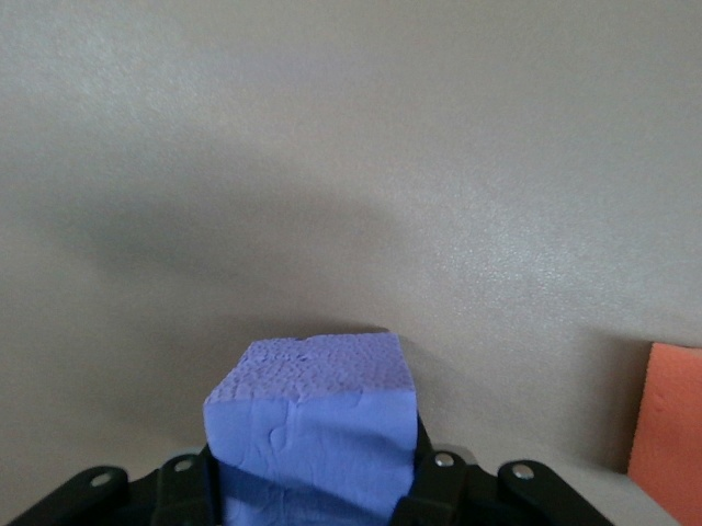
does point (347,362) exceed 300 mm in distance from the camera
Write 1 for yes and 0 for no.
0

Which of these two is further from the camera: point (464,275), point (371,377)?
point (464,275)

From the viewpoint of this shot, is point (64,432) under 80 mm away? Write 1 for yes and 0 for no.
0

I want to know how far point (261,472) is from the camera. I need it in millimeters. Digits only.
115

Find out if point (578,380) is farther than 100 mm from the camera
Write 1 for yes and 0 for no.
1

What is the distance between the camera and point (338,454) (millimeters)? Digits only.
115

